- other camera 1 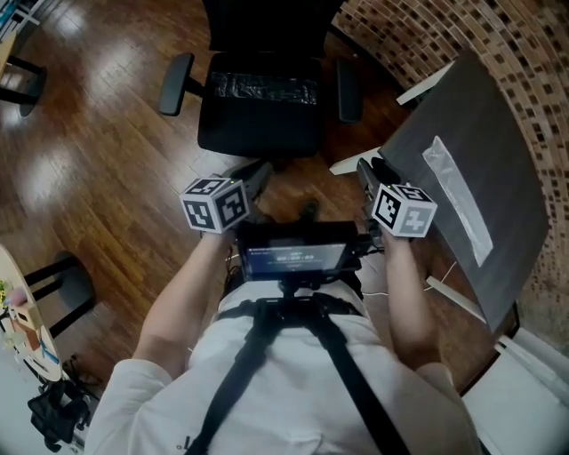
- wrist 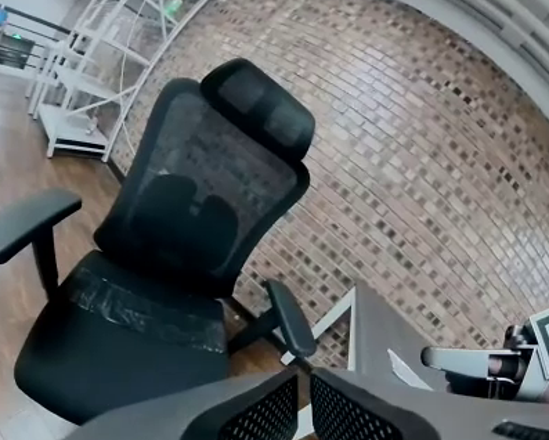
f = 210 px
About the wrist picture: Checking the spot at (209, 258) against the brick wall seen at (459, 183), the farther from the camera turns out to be the brick wall seen at (459, 183).
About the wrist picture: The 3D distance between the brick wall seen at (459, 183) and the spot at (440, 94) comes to 51.5 cm.
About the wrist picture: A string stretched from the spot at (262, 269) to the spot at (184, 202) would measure 76.7 cm.
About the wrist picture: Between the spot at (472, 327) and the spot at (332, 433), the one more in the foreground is the spot at (332, 433).
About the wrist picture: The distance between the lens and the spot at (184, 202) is 58.7 cm.
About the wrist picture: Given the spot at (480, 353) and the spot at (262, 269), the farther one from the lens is the spot at (262, 269).
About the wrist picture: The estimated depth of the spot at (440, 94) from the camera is 87.9 cm.
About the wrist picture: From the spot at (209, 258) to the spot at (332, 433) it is 63.2 cm.
